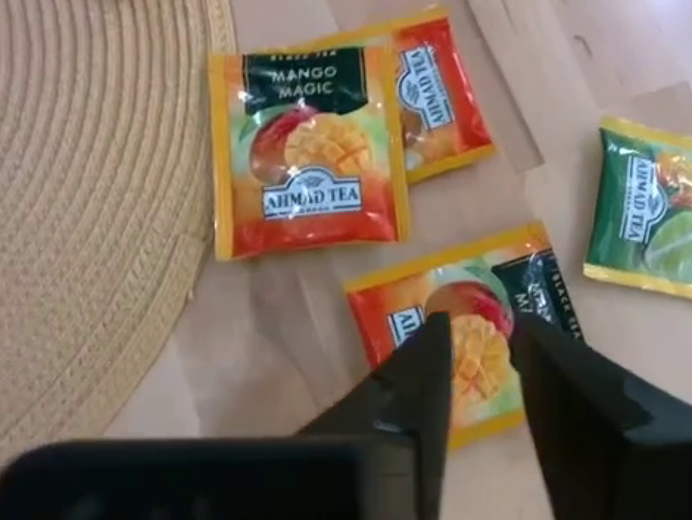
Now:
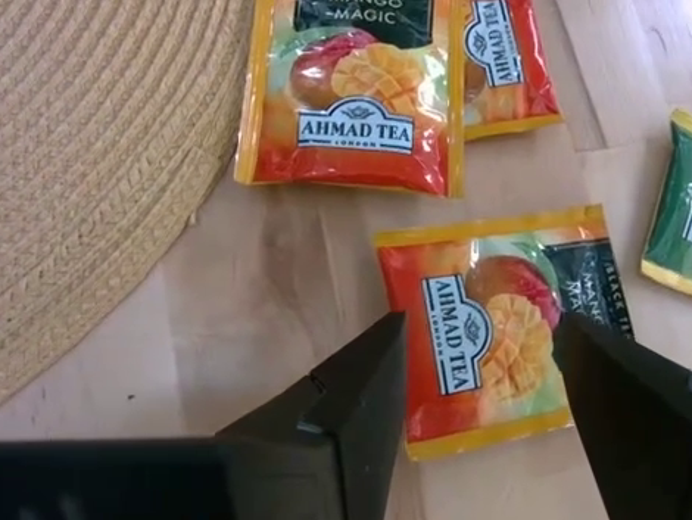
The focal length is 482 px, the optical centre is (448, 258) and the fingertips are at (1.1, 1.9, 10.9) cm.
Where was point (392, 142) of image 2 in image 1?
[343, 202]
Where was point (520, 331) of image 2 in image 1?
[479, 345]
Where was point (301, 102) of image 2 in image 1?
[262, 180]
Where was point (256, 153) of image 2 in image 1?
[232, 233]
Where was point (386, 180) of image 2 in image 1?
[343, 237]
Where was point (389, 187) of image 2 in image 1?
[347, 242]
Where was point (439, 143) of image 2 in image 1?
[385, 195]
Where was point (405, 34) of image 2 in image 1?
[343, 100]
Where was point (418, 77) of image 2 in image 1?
[359, 138]
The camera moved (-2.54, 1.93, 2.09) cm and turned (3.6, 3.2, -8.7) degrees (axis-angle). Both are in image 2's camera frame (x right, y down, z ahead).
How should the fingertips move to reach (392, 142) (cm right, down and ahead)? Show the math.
In image 1: (343, 202)
Lens distortion: small
With the camera's turn undone = (343, 202) rotated by (-3.6, -3.2, 8.7) degrees = (323, 215)
Disparity in y = 215 - 142 = 73 px
Pixels from centre = 215 - 258 = -43 px
Depth = (focal length * move down - pixels from centre * move ahead) / disparity = (482 * 1.93 - (-43) * 2.09) / 73 = (930.26 - (-89.87)) / 73 = 1020.13 / 73 = 14.0 cm
Right of the camera = (x - centre x) * depth / focal length = (392 - 448) * 14.0 / 482 = -1.6 cm
Down from the camera = (y - centre y) * depth / focal length = (142 - 258) * 14.0 / 482 = -3.4 cm
Offset = (right, down, depth) - fingertips = (-1.6, -3.4, 14.0) - (1.1, 1.9, 10.9) = (-2.7, -5.3, 3.1) cm
Between the fingers? no
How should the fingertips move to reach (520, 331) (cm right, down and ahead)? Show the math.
In image 1: (479, 345)
Lens distortion: small
With the camera's turn undone = (479, 345) rotated by (-3.6, -3.2, 8.7) degrees = (436, 378)
Disparity in x = 436 - 520 = -84 px
Pixels from centre = 436 - 448 = -12 px
Depth = (focal length * move right - pixels from centre * move ahead) / disparity = (482 * (-2.54) - (-12) * 2.09) / (-84) = (-1224.28 - (-25.08)) / (-84) = -1199.2 / (-84) = 14.3 cm
Right of the camera = (x - centre x) * depth / focal length = (520 - 448) * 14.3 / 482 = 2.1 cm
Down from the camera = (y - centre y) * depth / focal length = (331 - 258) * 14.3 / 482 = 2.2 cm
Offset = (right, down, depth) - fingertips = (2.1, 2.2, 14.3) - (1.1, 1.9, 10.9) = (1.0, 0.3, 3.4) cm
Between the fingers? no
